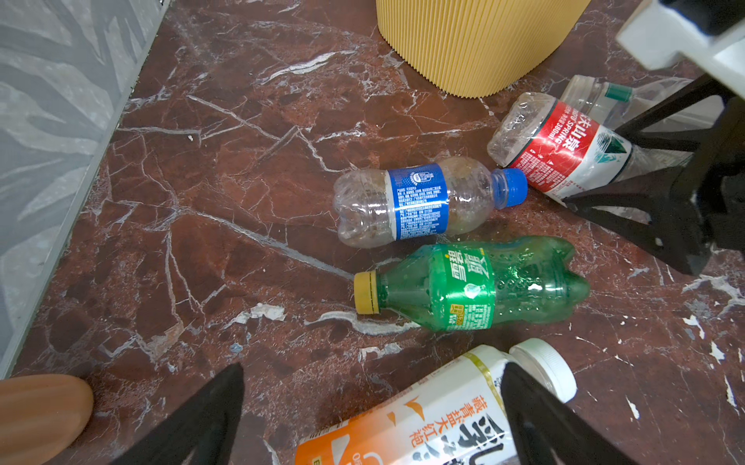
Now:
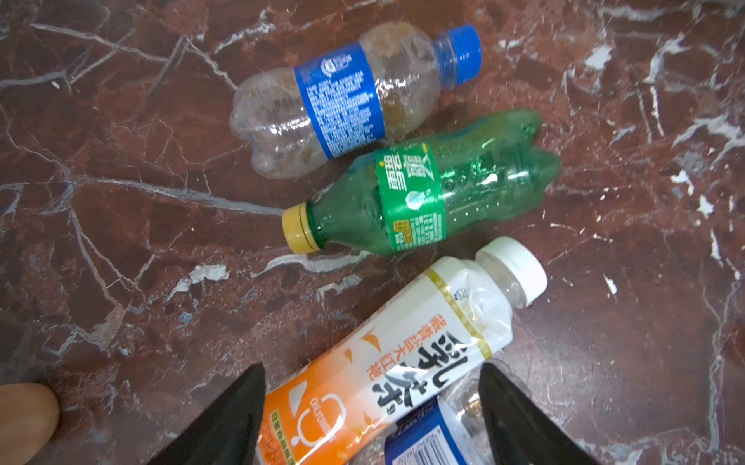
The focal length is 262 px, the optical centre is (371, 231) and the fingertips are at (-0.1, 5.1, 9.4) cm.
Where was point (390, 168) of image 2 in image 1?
[454, 261]
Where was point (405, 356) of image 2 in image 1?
[447, 430]
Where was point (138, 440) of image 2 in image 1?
out of view
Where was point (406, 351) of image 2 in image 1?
[448, 425]
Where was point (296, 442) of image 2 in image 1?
out of view
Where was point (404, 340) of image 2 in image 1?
[447, 413]
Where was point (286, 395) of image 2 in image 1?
[329, 445]
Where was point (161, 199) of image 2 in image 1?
[245, 240]
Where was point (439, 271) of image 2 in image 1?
[480, 356]
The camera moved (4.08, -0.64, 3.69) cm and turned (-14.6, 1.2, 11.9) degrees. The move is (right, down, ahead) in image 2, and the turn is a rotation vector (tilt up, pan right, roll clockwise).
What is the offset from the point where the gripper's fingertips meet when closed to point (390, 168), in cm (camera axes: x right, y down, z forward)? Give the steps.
Match in image 1: (454, 261)
Lens distortion: small
Without the rotation = (454, 261) rotated by (14.6, -1.2, -11.9) degrees = (446, 177)
Parallax in x = 446 − 390 = 56 px
Pixels from centre = 446 − 371 = 75 px
Depth = (focal length × move right − pixels from centre × move ahead) ÷ parallax = (262 × 4.08 − 75 × 3.69) ÷ 56 = (1068.96 − 276.75) ÷ 56 = 792.21 ÷ 56 = 14.1 cm
Right of the camera ≈ 1.1 cm
Down from the camera ≈ -3.2 cm
Offset = (right, down, depth) − fingertips = (1.1, -3.2, 14.1) − (-0.1, 5.1, 9.4) = (1.2, -8.3, 4.7) cm
Would closing now pinch that exact spot? no
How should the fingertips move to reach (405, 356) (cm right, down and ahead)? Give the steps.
Match in image 1: (447, 430)
Lens distortion: small
Without the rotation = (447, 430) rotated by (14.6, -1.2, -11.9) degrees = (459, 324)
Parallax in x = 459 − 405 = 54 px
Pixels from centre = 459 − 371 = 88 px
Depth = (focal length × move right − pixels from centre × move ahead) ÷ parallax = (262 × 4.08 − 88 × 3.69) ÷ 54 = (1068.96 − 324.72) ÷ 54 = 744.24 ÷ 54 = 13.8 cm
Right of the camera ≈ 1.8 cm
Down from the camera ≈ 6.2 cm
Offset = (right, down, depth) − fingertips = (1.8, 6.2, 13.8) − (-0.1, 5.1, 9.4) = (1.9, 1.1, 4.4) cm
Would closing now pinch that exact spot? no
